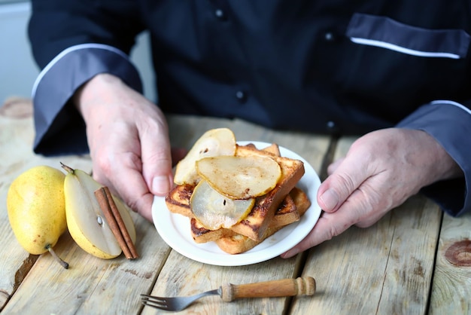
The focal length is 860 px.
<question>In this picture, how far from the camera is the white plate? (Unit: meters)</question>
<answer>0.853 meters</answer>
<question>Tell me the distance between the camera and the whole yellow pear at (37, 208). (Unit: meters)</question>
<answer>0.882 meters</answer>
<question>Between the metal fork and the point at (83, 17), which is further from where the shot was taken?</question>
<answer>the point at (83, 17)</answer>
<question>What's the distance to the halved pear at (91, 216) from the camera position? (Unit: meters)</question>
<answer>0.889 meters</answer>
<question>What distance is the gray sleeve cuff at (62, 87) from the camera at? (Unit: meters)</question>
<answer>1.064 meters</answer>
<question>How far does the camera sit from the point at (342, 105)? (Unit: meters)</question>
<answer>1.064 meters</answer>
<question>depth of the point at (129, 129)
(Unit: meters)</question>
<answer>0.977 meters</answer>
